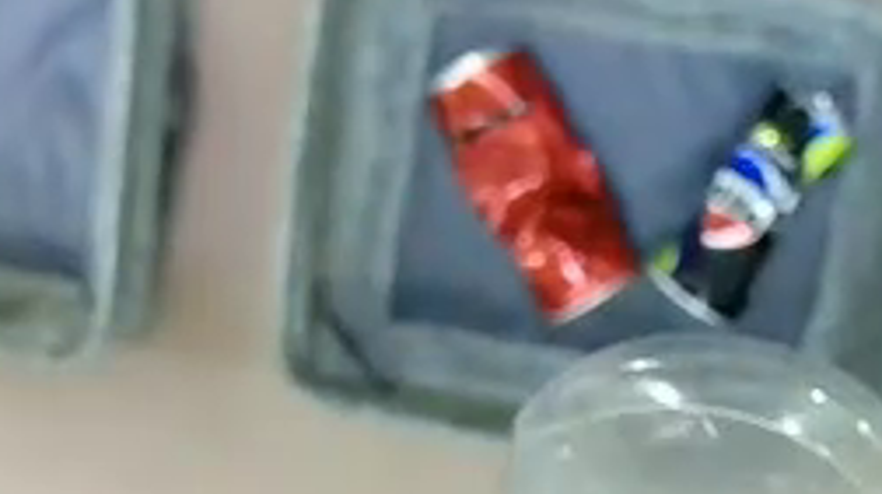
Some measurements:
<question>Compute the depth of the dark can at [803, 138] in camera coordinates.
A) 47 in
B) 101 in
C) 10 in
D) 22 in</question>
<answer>D</answer>
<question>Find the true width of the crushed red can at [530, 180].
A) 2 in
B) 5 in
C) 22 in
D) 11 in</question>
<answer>A</answer>
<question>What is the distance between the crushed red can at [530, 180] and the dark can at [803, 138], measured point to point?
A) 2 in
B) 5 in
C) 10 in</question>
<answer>B</answer>
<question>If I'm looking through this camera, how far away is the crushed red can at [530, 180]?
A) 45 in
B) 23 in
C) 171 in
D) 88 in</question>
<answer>B</answer>
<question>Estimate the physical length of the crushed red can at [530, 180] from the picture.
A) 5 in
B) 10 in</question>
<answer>A</answer>
